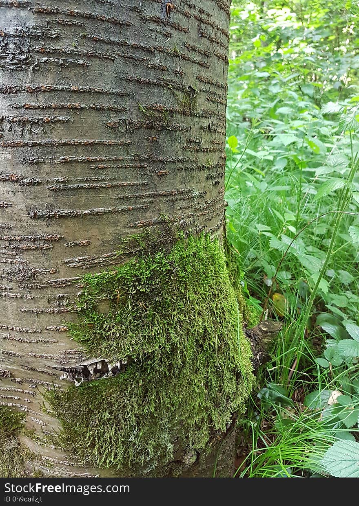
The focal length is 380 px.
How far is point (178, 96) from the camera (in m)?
0.47
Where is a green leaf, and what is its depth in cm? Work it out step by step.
Position in the image: (329, 187)
Endpoints: (314, 199), (342, 179)
Apparent size = sqrt((342 - 314)**2 + (199 - 179)**2) = 34 px
True size ~ 6.0 cm
Distance from the camera = focal length * true size / apparent size = 380 * 6.0 / 34 = 67.1 cm
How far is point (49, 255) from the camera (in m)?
0.46
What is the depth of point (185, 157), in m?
0.50
